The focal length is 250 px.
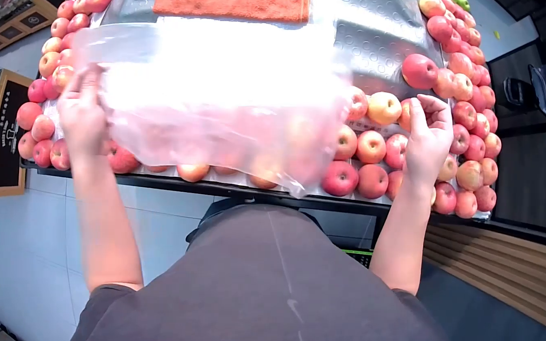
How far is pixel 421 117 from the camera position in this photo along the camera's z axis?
310 mm

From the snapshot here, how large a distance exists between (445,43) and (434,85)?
0.255m

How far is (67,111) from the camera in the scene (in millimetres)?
220

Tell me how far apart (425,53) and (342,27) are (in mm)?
236

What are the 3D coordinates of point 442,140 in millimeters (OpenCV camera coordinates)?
(244, -50, 295)

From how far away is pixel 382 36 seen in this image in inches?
19.38

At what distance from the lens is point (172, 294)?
200mm

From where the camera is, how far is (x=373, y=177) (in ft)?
1.741

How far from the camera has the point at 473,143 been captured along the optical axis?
53.6cm

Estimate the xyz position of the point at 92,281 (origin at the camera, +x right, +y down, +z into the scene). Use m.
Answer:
(-0.269, 0.162, 0.271)

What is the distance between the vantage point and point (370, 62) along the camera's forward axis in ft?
1.720

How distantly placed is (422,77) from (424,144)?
0.284m

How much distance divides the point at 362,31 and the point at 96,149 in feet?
1.878

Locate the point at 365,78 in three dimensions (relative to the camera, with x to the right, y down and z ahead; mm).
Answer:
(222, -223, 537)

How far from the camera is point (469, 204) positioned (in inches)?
20.36

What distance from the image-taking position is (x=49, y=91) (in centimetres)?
46.8
